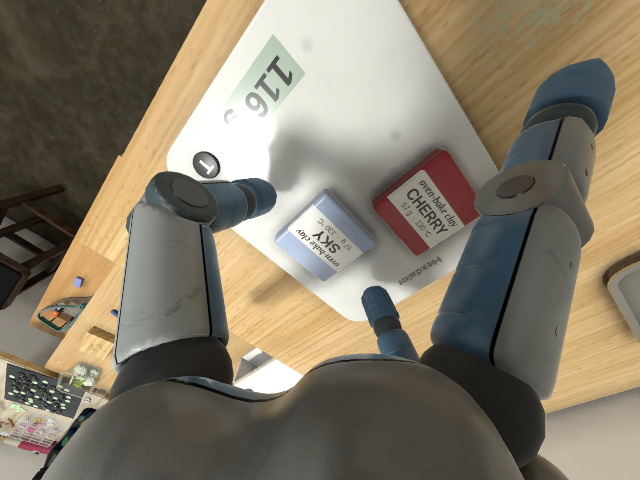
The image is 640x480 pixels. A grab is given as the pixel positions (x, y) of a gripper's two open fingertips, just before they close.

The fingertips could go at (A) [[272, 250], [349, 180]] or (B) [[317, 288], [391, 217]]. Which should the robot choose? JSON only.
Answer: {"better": "A", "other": "blocked"}

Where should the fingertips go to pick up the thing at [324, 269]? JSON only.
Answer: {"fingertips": [[292, 186], [361, 266]]}

